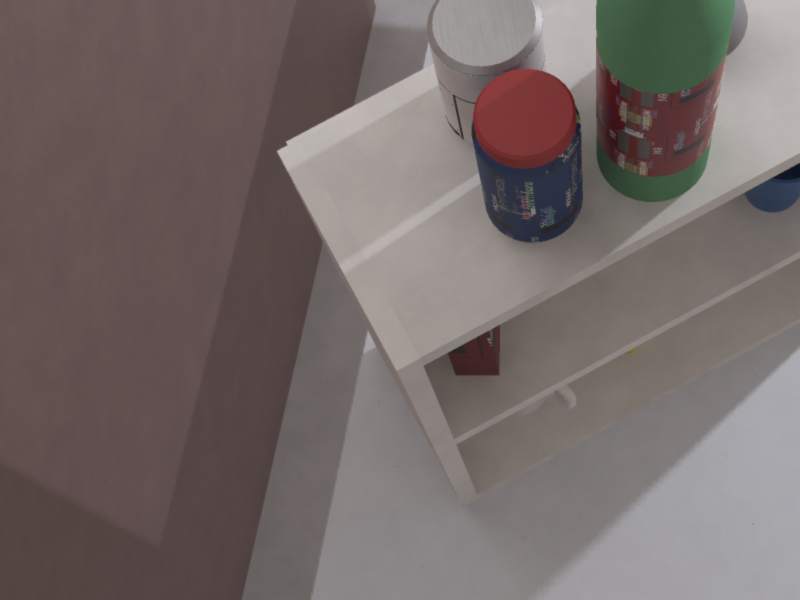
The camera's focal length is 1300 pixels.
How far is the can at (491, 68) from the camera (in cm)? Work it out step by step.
Actual span: about 7.3 cm
Edges: (436, 73), (545, 65)
Span in pixels = sqrt((545 - 436)^2 + (73 - 65)^2) = 109 px
Distance from the camera = focal length * actual span / span in pixels = 1300 * 7.3 / 109 = 87.1 cm
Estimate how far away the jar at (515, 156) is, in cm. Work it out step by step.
Actual span: about 6.4 cm
Edges: (476, 158), (581, 153)
Span in pixels = sqrt((581 - 476)^2 + (158 - 153)^2) = 105 px
Distance from the camera = focal length * actual span / span in pixels = 1300 * 6.4 / 105 = 79.2 cm
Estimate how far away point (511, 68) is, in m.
0.82
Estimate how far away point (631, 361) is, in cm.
130.8
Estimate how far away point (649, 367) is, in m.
1.30
